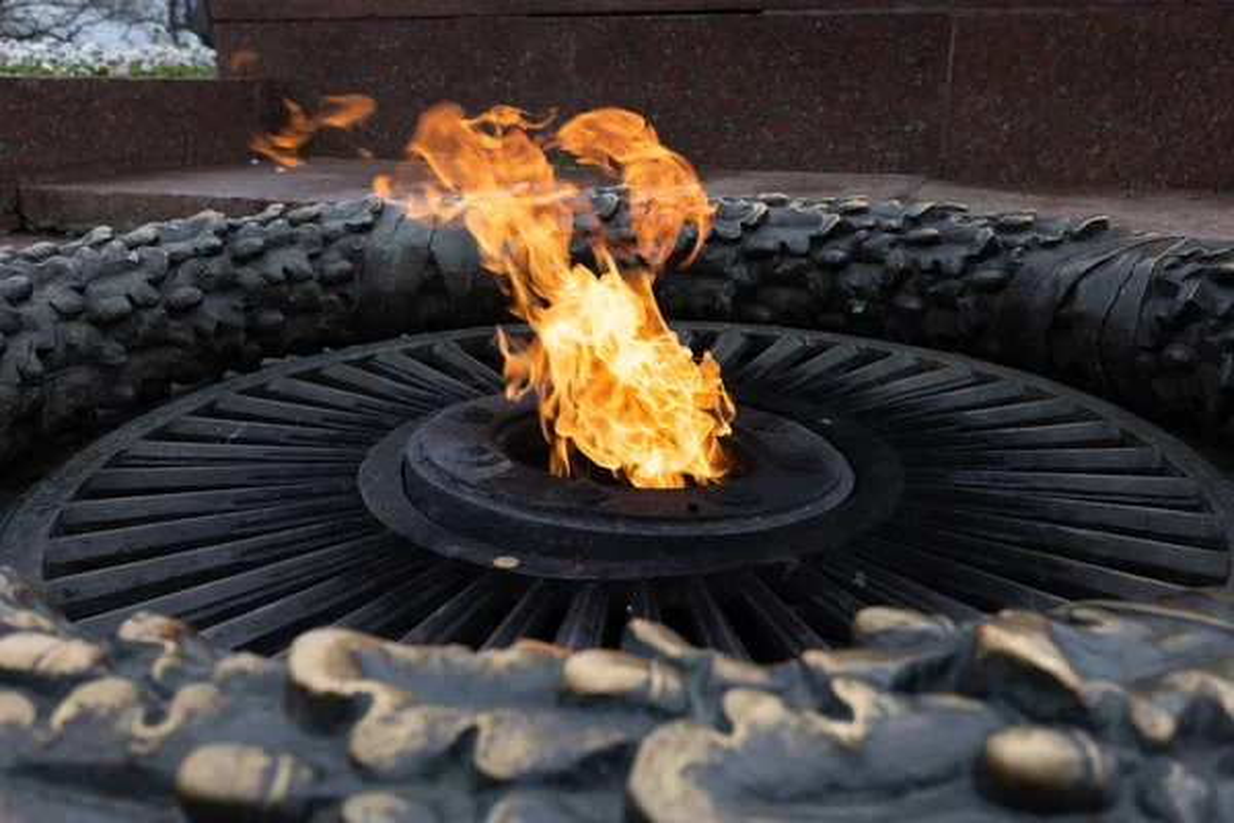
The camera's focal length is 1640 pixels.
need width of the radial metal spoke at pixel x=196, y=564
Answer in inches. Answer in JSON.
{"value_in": 1.1}

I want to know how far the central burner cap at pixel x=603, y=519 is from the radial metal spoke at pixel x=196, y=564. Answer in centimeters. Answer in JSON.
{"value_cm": 37.3}

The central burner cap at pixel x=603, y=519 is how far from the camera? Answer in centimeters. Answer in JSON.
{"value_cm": 147.0}

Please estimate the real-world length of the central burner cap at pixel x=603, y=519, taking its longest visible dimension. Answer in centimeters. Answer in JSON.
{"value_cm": 48.0}

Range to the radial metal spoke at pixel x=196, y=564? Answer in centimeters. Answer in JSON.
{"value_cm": 148.8}

